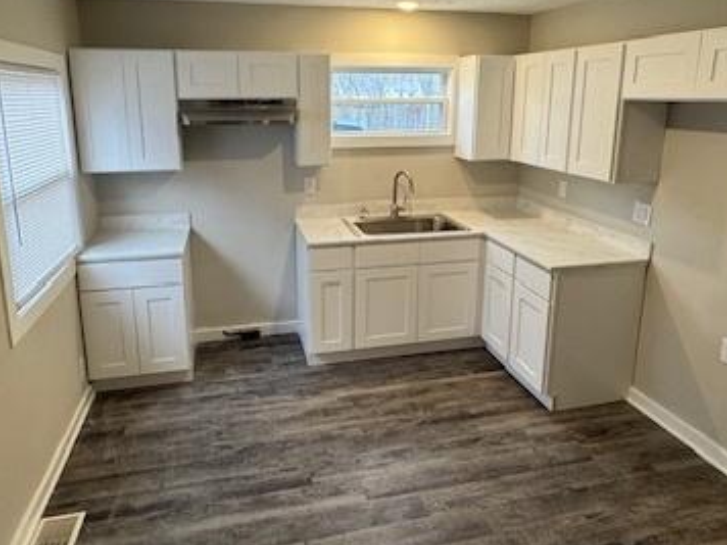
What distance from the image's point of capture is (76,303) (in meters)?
3.05

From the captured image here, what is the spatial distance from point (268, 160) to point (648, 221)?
8.22 feet

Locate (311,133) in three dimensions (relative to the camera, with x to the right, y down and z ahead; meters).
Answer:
(-0.36, -0.97, 3.40)

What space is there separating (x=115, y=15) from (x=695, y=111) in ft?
11.6

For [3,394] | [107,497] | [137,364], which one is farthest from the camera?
[137,364]

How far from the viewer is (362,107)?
3789 mm

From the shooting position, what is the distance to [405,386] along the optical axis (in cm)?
346

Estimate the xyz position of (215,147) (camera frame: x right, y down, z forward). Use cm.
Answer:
(-107, -91, 356)

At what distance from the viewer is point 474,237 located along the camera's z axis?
11.7ft

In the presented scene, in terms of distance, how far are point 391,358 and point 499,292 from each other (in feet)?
2.96

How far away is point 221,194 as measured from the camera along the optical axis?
3674 millimetres

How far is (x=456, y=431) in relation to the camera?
119 inches

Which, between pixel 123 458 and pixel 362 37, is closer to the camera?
pixel 123 458

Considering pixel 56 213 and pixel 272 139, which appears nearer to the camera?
pixel 56 213

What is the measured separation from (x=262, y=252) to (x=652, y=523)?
9.12 feet

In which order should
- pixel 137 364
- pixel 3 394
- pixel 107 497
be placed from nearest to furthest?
1. pixel 3 394
2. pixel 107 497
3. pixel 137 364

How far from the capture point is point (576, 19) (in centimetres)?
337

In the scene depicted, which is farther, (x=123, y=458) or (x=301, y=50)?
(x=301, y=50)

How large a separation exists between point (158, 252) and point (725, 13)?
329 cm

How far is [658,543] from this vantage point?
2.35 meters

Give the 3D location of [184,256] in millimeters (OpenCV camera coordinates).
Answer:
(-1132, -124, 3228)

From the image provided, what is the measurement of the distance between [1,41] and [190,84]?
1.20m

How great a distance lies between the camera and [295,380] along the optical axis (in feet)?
11.5
